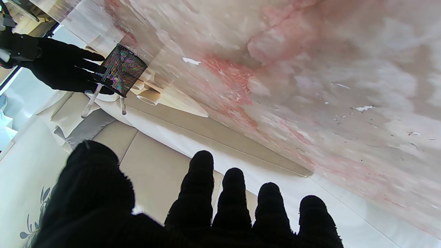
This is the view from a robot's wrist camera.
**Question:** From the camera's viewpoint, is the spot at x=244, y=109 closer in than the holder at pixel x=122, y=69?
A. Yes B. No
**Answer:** A. Yes

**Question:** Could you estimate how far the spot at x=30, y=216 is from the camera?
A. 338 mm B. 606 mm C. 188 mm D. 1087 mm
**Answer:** B. 606 mm

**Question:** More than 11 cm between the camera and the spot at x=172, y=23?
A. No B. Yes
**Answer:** B. Yes

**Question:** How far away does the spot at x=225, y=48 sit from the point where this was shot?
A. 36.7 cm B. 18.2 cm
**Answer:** B. 18.2 cm

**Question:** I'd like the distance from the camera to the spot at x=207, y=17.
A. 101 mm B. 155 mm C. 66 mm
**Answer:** B. 155 mm

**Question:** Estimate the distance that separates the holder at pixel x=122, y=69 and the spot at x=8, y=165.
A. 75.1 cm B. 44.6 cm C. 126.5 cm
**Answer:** A. 75.1 cm

